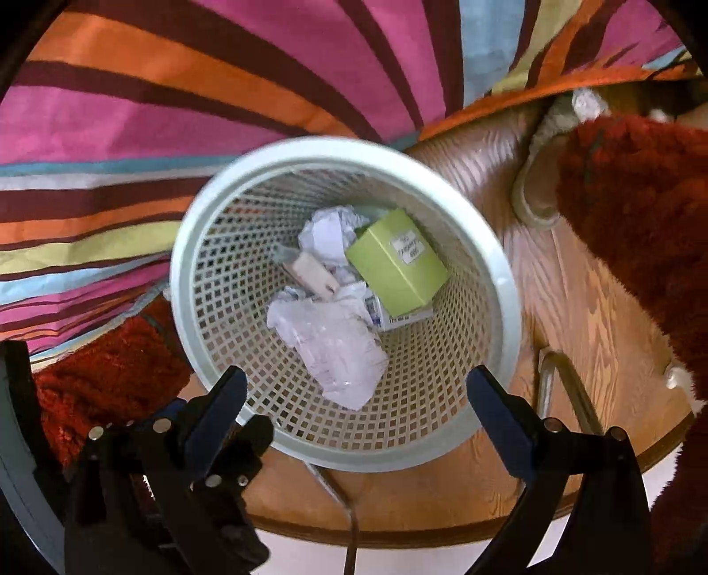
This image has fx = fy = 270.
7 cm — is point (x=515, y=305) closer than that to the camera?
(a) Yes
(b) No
(b)
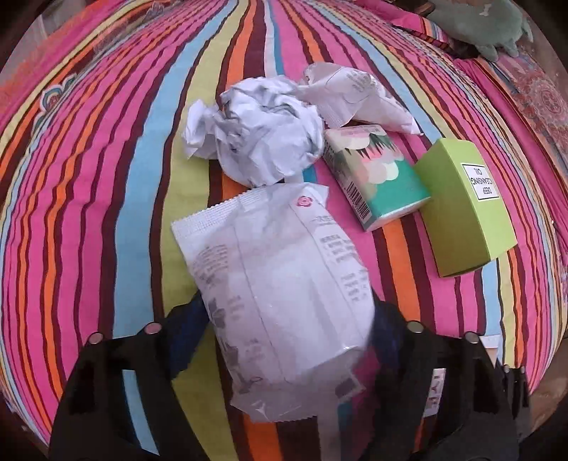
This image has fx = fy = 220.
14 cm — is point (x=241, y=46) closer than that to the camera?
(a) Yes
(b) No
(b)
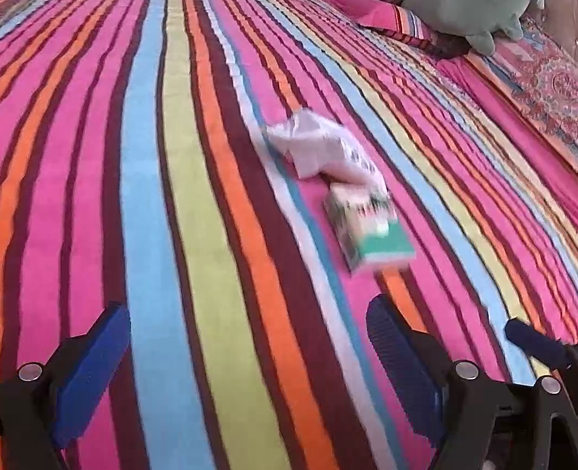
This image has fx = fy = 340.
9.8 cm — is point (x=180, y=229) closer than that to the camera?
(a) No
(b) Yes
(a)
